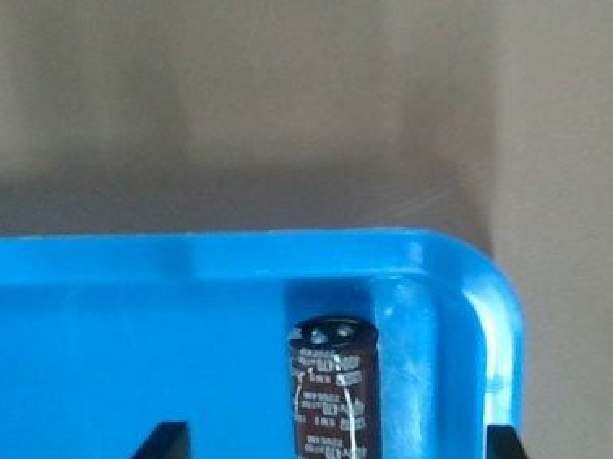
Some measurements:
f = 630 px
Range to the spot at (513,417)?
18.9 centimetres or so.
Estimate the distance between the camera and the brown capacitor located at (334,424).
Depth: 19.9 centimetres.
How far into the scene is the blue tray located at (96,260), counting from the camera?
Somewhere near 18.9 centimetres.
